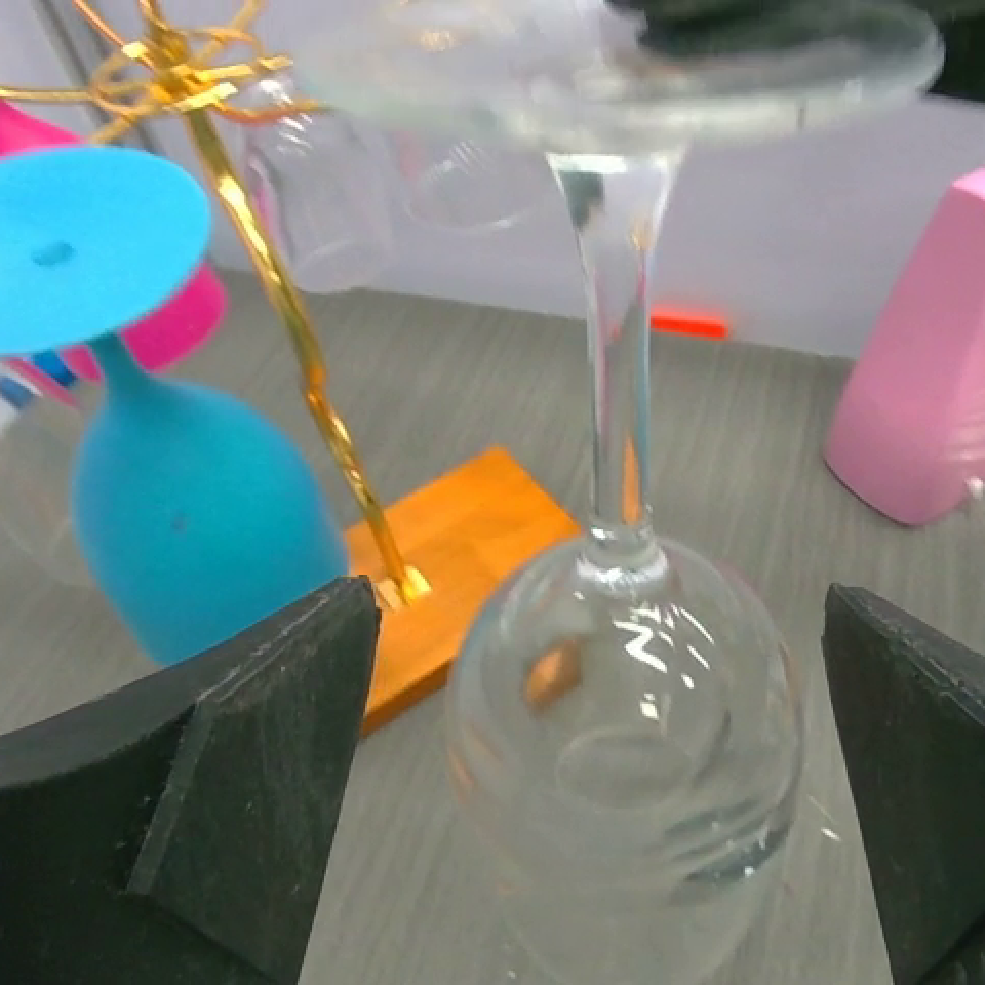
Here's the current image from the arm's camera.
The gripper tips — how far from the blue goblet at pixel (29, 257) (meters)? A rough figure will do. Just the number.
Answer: 0.17
